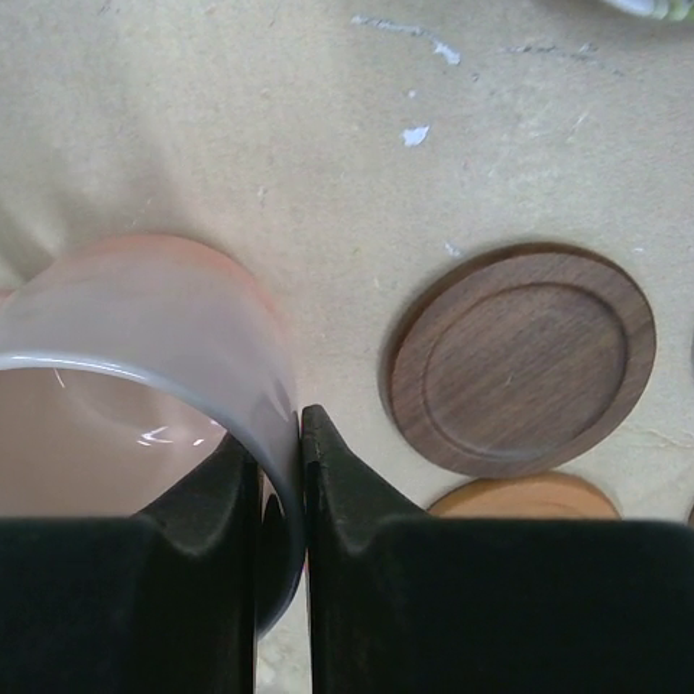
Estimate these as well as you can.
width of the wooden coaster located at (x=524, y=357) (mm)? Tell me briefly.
Something like 88 millimetres.

